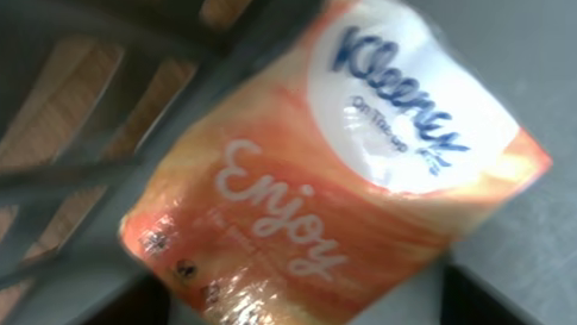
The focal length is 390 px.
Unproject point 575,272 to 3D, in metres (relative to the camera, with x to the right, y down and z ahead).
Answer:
(0.069, 0.026, 0.093)

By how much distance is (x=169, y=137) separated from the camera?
0.091 meters

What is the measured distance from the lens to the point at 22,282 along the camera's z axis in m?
0.095

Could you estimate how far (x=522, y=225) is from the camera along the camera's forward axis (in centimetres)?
9.3

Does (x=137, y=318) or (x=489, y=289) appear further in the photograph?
(x=489, y=289)

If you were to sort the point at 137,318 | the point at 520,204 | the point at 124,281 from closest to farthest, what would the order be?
the point at 137,318 < the point at 520,204 < the point at 124,281

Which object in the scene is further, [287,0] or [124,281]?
[124,281]

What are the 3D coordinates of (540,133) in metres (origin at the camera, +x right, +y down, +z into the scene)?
(0.058, -0.007, 0.088)

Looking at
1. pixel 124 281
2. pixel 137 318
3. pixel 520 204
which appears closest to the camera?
pixel 137 318

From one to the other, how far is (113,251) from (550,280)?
0.114 metres

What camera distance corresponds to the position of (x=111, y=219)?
3.96 inches

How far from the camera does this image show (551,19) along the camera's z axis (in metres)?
0.082

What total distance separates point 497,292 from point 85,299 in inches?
4.53

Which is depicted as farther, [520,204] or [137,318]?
[520,204]

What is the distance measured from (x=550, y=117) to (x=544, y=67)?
0.011 metres

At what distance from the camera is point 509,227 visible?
94 mm

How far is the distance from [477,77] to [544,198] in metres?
0.033

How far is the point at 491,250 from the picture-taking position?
0.315 feet

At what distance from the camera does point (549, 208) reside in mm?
91

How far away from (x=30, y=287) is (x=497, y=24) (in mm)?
132

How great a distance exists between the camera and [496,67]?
86 millimetres

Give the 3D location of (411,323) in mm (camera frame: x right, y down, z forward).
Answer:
(32, 42, 102)
